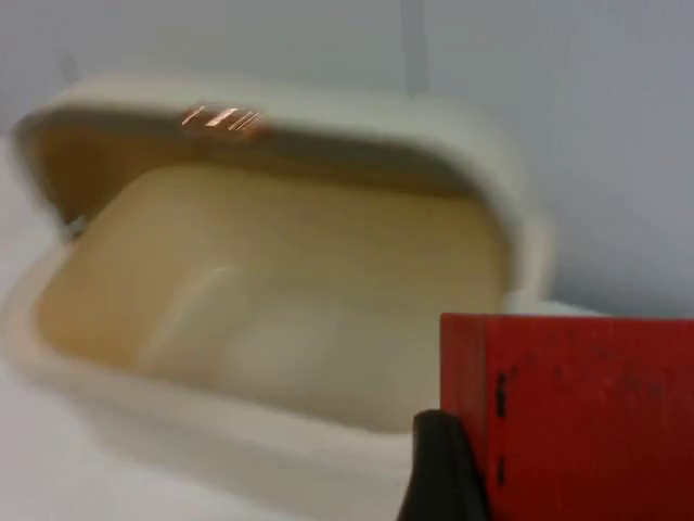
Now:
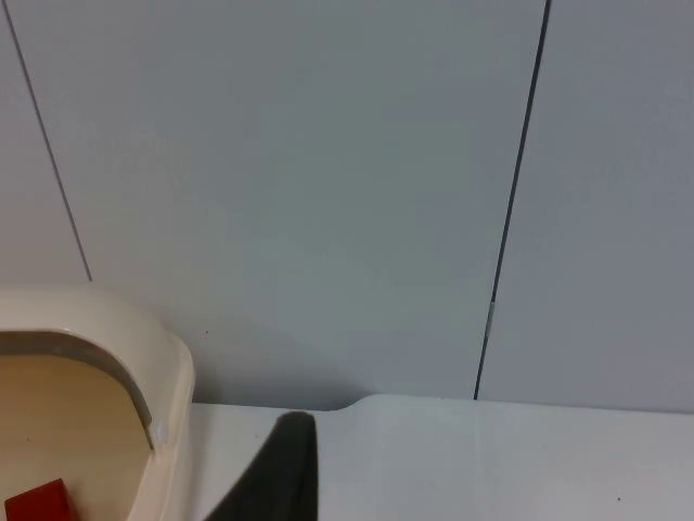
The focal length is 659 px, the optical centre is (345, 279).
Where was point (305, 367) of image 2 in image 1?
[665, 264]
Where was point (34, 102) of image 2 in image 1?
out of view
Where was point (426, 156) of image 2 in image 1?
out of view
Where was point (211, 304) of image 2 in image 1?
[566, 158]
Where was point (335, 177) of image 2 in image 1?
out of view
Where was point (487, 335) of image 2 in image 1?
out of view
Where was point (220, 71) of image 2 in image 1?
out of view
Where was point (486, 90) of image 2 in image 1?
out of view
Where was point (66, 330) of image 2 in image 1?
[432, 134]
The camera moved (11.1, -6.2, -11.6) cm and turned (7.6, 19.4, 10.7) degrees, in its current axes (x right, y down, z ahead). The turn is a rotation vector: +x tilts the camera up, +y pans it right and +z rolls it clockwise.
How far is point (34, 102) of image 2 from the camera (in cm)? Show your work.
Match in image 1: out of view, so can't triangulate
Depth by eye ≈ 53.6 cm
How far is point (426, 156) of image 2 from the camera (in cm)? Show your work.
Match in image 1: out of view, so can't triangulate
Depth by eye ≈ 52.9 cm
